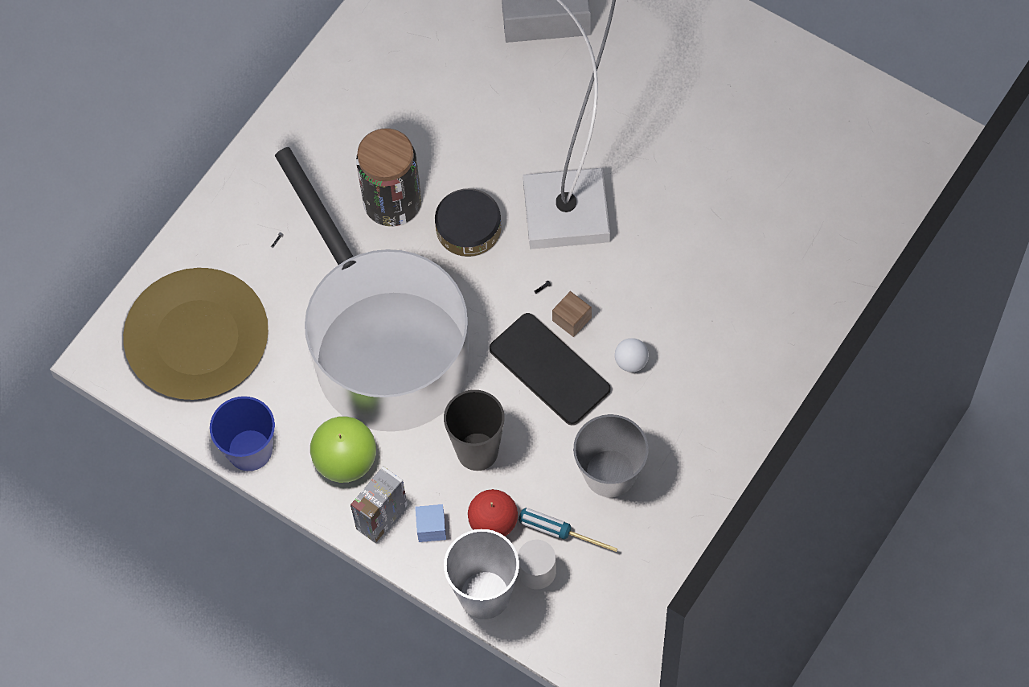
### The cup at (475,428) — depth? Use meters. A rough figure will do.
3.1

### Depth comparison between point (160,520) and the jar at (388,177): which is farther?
point (160,520)

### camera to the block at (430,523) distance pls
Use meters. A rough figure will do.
3.0

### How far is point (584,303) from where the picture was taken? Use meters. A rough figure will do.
3.1

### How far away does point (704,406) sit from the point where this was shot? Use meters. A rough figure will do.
3.1

